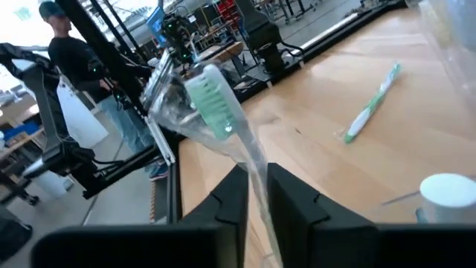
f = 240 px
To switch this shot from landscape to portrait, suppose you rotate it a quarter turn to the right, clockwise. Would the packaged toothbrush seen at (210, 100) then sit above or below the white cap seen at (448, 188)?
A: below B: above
B
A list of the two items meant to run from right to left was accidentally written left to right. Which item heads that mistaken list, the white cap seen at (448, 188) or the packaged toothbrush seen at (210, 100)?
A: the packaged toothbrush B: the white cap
A
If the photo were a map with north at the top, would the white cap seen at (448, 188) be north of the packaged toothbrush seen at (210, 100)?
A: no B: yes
A
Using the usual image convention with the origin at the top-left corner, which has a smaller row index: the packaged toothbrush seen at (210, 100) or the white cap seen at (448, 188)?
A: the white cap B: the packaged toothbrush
B
